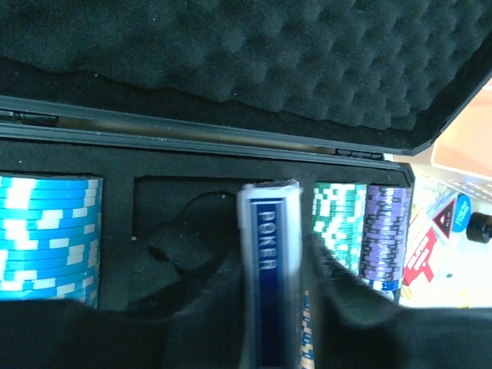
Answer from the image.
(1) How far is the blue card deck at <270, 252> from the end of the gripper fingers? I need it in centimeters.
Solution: 3.4 centimeters
